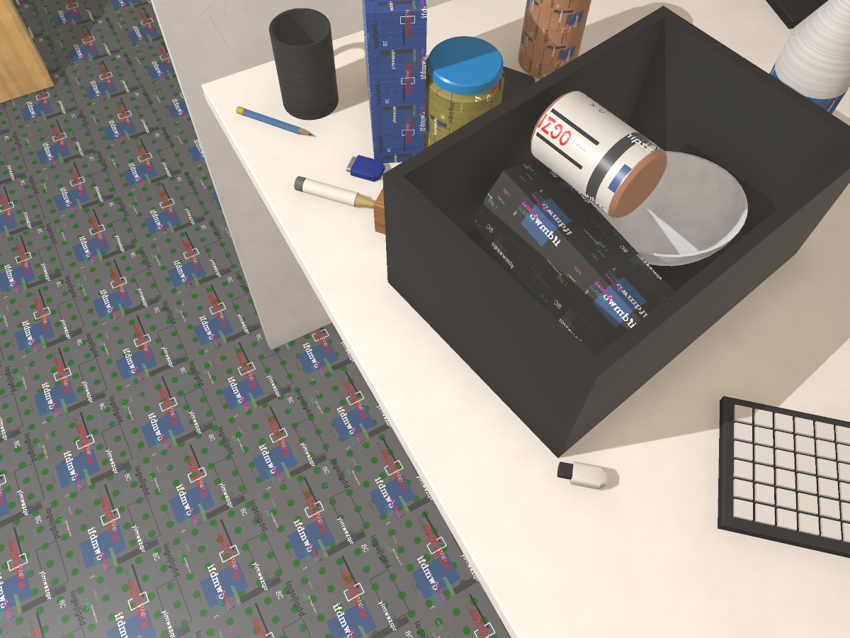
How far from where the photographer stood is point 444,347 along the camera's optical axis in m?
0.751

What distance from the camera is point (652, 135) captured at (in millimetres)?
877

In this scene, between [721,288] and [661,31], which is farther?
[661,31]

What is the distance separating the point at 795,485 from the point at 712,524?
0.083 meters

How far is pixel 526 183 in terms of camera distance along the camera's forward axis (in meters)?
0.696

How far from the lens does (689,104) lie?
806mm

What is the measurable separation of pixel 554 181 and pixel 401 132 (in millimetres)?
213

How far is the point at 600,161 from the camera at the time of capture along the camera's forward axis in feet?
2.130

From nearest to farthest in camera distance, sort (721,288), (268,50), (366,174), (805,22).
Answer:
(721,288) < (805,22) < (366,174) < (268,50)

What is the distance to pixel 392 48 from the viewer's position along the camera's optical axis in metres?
0.741

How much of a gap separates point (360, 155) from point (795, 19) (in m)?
0.647

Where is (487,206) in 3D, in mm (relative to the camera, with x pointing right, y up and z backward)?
(62, 111, -721)

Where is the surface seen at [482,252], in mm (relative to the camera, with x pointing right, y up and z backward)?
(48, 55, -604)

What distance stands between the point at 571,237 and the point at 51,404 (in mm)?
1443

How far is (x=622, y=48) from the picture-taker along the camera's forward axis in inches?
29.73

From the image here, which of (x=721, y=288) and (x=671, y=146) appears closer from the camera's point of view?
(x=721, y=288)

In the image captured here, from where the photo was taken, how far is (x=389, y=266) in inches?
29.96

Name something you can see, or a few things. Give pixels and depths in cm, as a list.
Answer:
- pencil (271, 121): 90.4 cm
- box (568, 254): 67.5 cm
